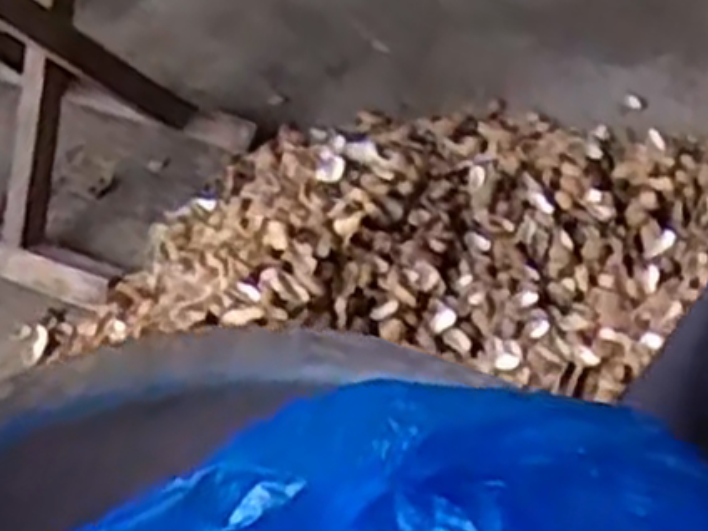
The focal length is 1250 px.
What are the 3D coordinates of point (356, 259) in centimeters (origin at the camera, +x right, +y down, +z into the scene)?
(0.2, -0.4, 87.3)

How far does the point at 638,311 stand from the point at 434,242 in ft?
0.495

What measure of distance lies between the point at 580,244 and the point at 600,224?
0.023 m

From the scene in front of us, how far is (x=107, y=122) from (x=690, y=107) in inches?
19.77

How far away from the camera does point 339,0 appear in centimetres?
117.6

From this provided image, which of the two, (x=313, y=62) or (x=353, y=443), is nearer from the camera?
(x=353, y=443)

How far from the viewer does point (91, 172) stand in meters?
1.102

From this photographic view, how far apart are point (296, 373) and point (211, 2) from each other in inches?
30.31

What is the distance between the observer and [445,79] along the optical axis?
42.05 inches

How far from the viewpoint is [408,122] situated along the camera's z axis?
1.041m

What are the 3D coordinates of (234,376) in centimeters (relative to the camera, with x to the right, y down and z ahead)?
(-5.7, 5.3, 60.6)

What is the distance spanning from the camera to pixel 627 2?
3.650 feet

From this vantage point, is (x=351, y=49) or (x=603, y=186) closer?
(x=603, y=186)

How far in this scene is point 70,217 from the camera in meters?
1.048

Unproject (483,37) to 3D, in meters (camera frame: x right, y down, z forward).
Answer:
(0.119, -0.209, 1.131)

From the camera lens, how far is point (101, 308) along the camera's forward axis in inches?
37.92

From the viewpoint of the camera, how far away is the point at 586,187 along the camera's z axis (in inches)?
36.85

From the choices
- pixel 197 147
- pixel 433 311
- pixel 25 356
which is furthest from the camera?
pixel 197 147

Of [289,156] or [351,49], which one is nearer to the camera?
[289,156]

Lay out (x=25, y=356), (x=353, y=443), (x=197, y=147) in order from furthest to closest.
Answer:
(x=197, y=147)
(x=25, y=356)
(x=353, y=443)

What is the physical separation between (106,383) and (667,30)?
2.243 feet

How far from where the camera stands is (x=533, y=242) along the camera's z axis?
0.912 meters

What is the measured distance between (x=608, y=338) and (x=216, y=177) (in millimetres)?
386
